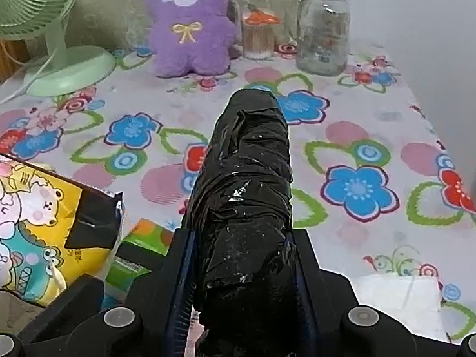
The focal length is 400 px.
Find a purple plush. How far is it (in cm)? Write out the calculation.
Location: (193, 31)
Edges: (149, 12), (227, 9)
Size in the image = √((227 − 149)² + (12 − 9)²) = 78 px
Actual size ≈ 12.5 cm
Distance from the camera = focal length × actual size ÷ size in the image = 400 × 12.5 ÷ 78 = 64.1 cm
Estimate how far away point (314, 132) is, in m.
0.480
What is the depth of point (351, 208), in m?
0.371
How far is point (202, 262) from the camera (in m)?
0.104
